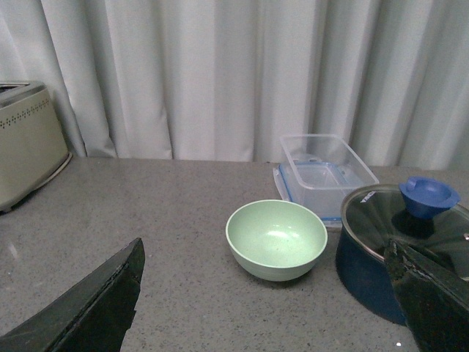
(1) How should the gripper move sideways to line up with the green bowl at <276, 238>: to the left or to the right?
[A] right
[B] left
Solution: [A]
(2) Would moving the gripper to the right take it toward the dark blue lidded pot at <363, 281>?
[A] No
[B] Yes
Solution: [B]
